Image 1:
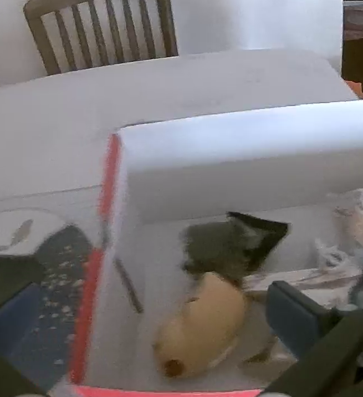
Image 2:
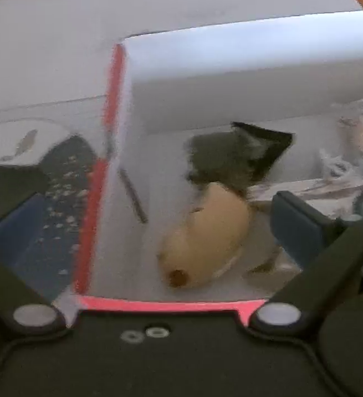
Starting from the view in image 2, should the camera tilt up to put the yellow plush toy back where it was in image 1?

yes

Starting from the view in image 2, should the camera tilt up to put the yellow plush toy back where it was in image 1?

yes

